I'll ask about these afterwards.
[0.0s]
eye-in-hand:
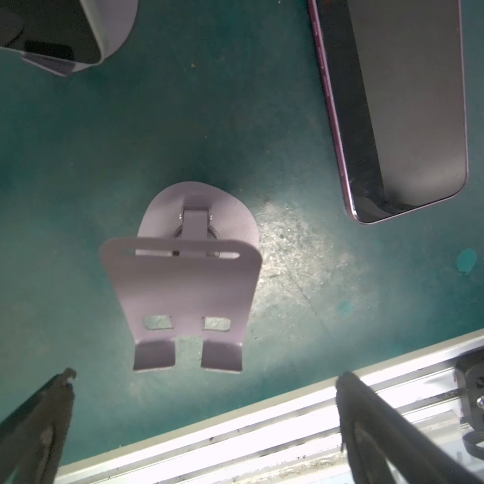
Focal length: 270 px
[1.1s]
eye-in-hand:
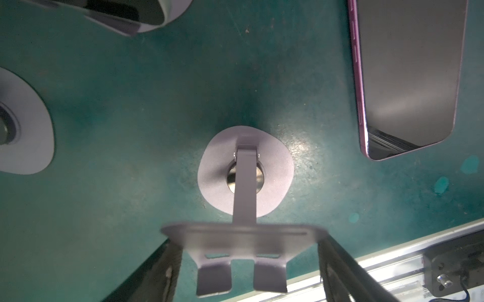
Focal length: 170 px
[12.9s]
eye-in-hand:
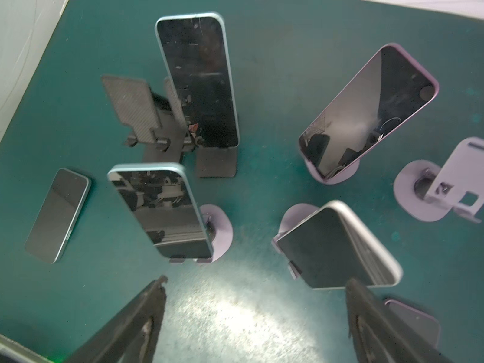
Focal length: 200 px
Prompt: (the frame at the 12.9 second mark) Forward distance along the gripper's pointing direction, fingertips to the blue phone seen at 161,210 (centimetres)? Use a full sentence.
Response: The blue phone seen at 161,210 lies ahead of the gripper tips, along the gripper axis, by 11.0 cm.

